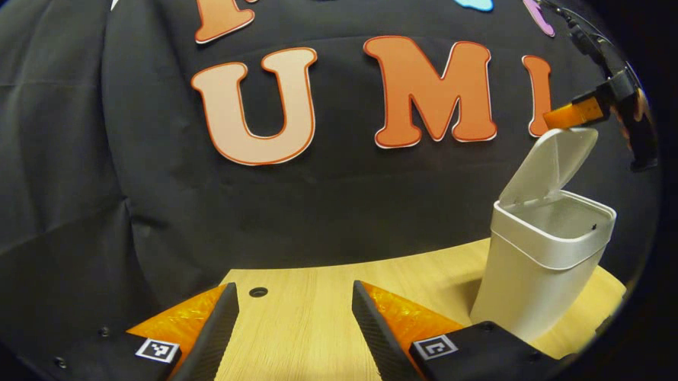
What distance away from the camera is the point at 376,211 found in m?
0.651

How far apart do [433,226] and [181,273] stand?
0.734 meters

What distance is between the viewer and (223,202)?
606 mm

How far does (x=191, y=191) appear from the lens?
1.816 ft

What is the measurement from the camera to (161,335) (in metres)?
0.063

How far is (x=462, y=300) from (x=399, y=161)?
1.441ft

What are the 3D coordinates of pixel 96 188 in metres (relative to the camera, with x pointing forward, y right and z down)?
(0.287, -0.448, 0.002)

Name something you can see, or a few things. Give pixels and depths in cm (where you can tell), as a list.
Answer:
- wooden table (300, 351): 40.4 cm
- black cloth wall (56, 155)
- white desktop bin (542, 271)

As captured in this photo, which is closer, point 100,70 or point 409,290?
point 100,70

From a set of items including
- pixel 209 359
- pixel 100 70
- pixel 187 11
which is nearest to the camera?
pixel 209 359

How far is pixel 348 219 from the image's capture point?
0.655 meters

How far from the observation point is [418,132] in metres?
0.578

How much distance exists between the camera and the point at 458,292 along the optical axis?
0.541 meters

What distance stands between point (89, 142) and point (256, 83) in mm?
403

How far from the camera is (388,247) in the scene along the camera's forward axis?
69.9 cm

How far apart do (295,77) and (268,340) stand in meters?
0.687

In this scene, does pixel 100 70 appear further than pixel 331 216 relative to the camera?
No

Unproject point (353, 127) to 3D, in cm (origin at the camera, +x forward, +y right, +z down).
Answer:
(56.4, 3.7, -16.9)
